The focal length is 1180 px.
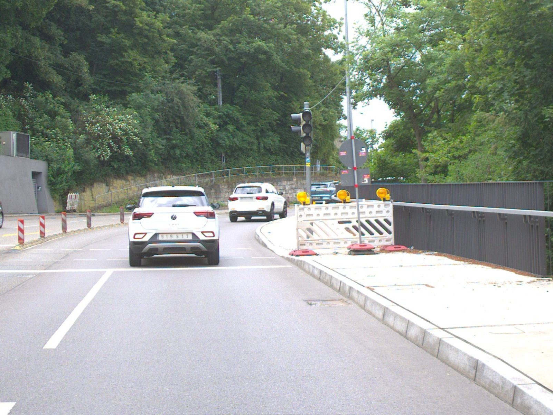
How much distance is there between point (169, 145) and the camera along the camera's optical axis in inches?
2864

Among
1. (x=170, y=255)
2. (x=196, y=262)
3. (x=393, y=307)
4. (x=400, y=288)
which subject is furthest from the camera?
(x=196, y=262)

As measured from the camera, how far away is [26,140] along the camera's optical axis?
6091 cm

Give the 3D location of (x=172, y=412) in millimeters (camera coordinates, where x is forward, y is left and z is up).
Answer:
(8211, 720, -1410)

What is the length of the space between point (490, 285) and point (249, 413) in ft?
26.5

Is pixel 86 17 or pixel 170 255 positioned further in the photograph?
pixel 86 17

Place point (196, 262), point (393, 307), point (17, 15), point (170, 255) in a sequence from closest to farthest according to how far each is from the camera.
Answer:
point (393, 307), point (170, 255), point (196, 262), point (17, 15)

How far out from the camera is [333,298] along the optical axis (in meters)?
16.0

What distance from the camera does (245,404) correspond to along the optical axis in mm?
8502

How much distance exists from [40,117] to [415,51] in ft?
95.5

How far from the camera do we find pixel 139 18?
74666mm

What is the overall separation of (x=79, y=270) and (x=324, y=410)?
47.5ft

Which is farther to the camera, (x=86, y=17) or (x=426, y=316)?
(x=86, y=17)

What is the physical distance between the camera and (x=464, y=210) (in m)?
21.1

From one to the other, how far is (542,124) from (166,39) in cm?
5574

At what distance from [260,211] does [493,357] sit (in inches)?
1567

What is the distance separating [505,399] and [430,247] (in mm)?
15808

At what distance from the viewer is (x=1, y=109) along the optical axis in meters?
63.2

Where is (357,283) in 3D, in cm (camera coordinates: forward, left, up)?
(1650, -113, -105)

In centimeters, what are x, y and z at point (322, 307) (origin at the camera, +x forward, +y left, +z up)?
(1491, -57, -125)

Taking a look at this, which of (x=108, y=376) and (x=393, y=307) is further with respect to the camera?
(x=393, y=307)

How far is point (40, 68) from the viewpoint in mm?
70289

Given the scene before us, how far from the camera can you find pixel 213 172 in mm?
78756
